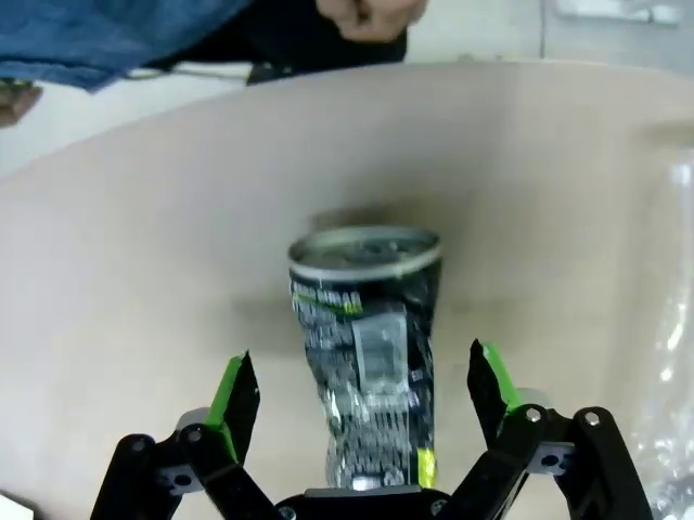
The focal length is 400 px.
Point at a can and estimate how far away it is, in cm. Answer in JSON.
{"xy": [364, 282], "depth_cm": 11.5}
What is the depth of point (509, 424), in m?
0.092
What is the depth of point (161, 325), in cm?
17.7
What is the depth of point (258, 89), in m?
0.139
